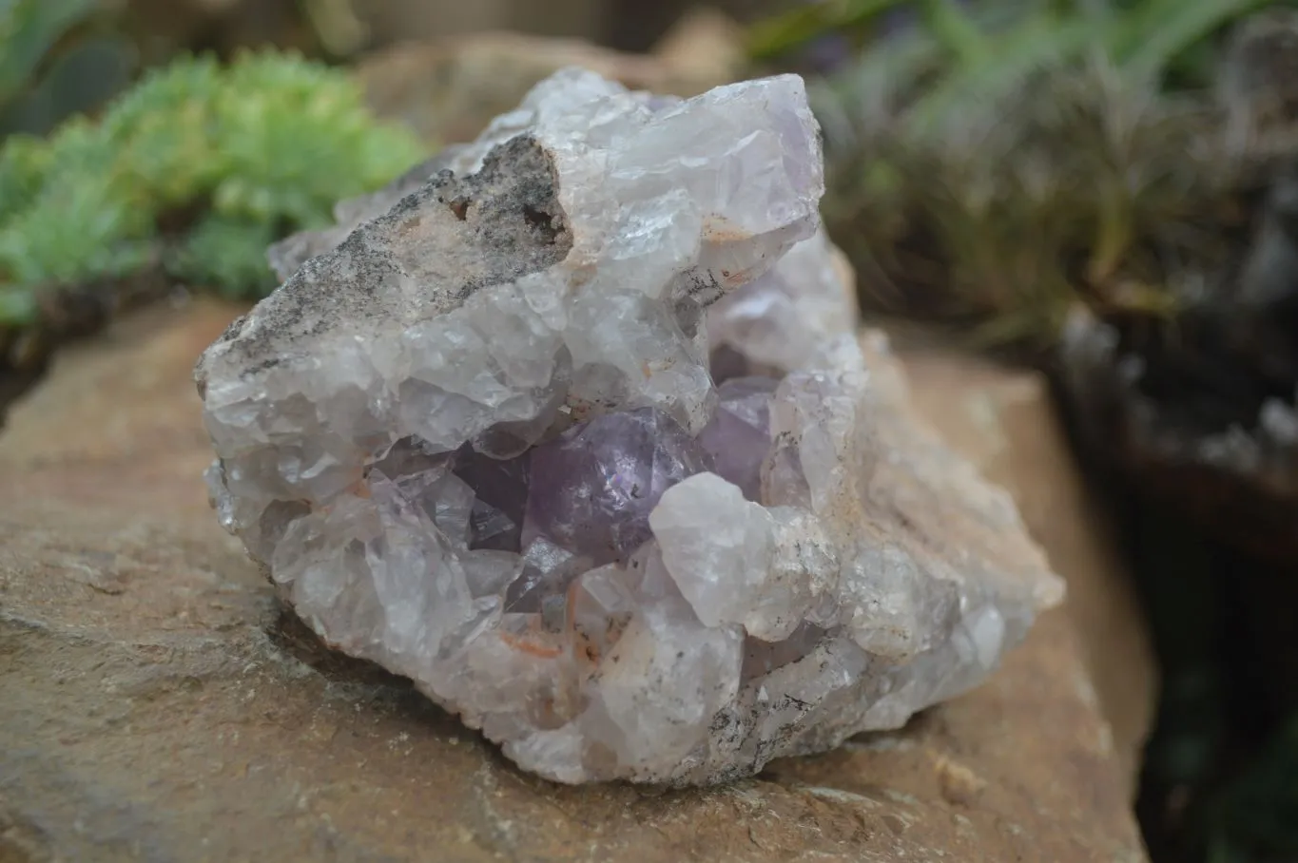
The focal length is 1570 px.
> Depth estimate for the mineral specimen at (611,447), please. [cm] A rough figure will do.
It's 19cm away.
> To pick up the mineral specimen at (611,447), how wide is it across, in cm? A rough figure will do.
Best guess: 10cm.
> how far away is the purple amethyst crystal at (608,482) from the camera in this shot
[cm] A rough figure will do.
19cm, roughly.
